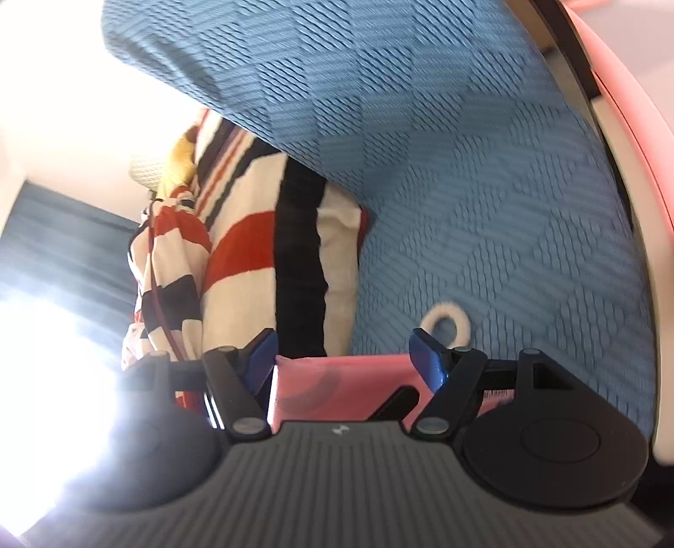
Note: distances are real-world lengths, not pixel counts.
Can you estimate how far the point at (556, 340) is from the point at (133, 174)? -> 2367 mm
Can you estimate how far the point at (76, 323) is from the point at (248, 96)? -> 2959 mm
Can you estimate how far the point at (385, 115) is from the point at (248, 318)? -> 303 mm
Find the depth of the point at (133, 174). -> 1786 mm
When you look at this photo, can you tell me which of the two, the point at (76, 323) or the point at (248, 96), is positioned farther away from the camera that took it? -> the point at (76, 323)
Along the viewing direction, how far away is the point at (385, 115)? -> 347 mm
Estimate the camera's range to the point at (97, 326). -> 2157 mm
